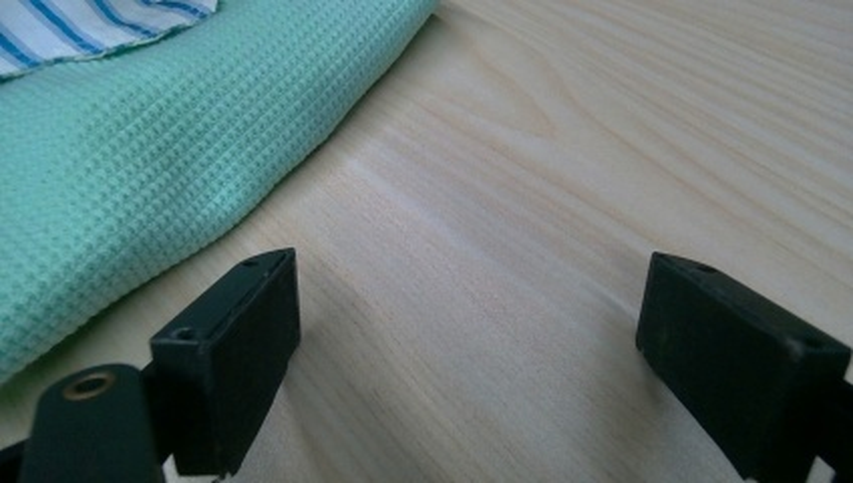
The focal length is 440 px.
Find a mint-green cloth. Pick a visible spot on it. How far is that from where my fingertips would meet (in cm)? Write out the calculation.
Where the fingertips would meet: pixel (460, 266), depth ≈ 11.2 cm
Mint-green cloth: pixel (157, 133), depth ≈ 10.6 cm
Ahead = object depth - fingertip depth = 10.6 - 11.2 = -0.6 cm
Right of the fingertips ≈ -7.4 cm
Down from the fingertips ≈ -3.3 cm
Total distance = sqrt(ahead^2 + right^2 + down^2) = sqrt((-0.6)^2 + (-7.4)^2 + (-3.3)^2) = 8.1 cm
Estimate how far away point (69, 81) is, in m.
0.111
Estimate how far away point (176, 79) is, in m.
0.110
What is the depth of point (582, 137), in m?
0.134
